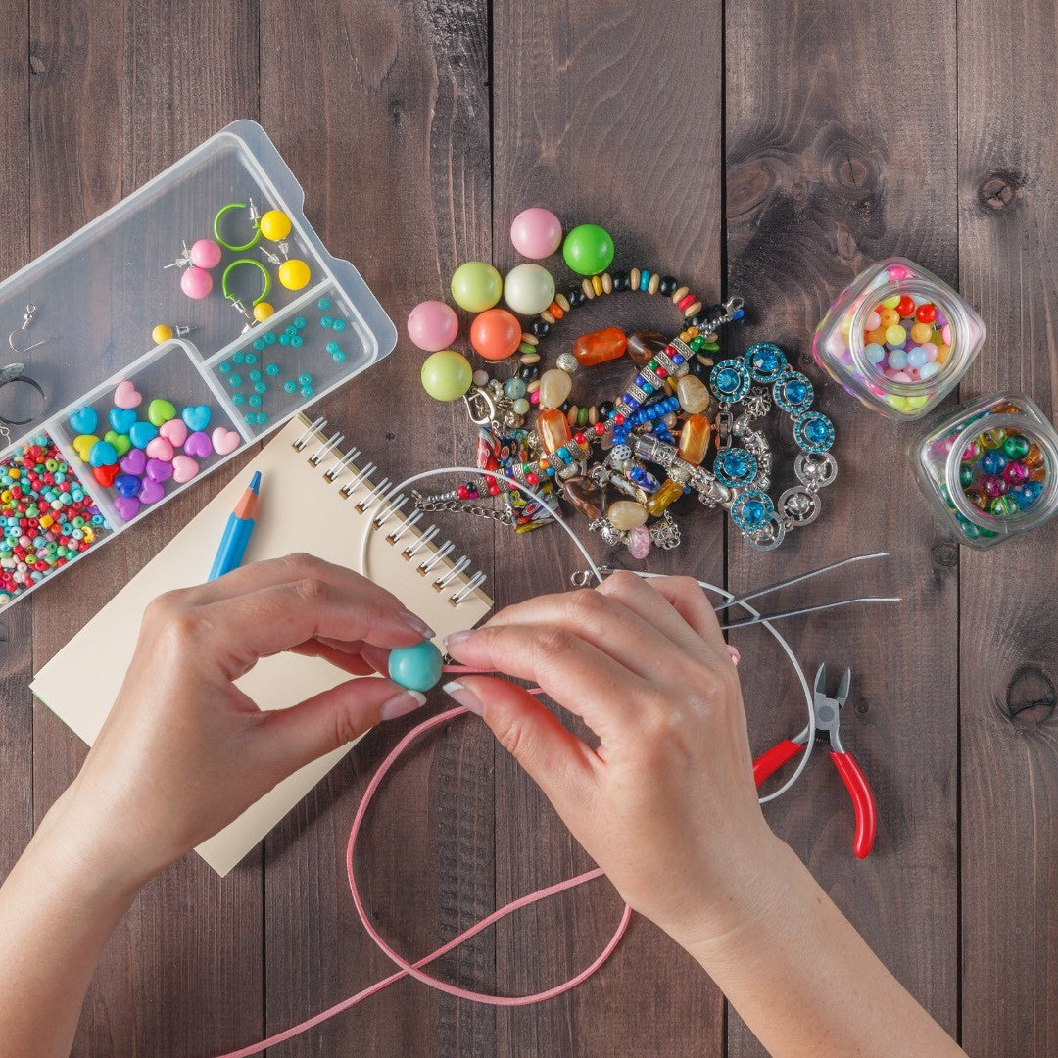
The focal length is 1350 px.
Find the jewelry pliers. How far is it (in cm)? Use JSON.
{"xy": [838, 758], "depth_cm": 54.0}
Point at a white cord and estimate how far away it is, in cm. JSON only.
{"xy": [598, 578], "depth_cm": 54.6}
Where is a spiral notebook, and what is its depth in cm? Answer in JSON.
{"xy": [276, 533], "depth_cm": 54.7}
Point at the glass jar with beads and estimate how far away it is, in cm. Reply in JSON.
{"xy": [898, 338], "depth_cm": 53.5}
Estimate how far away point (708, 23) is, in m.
0.555
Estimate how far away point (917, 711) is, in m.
0.552
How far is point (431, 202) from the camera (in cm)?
55.4
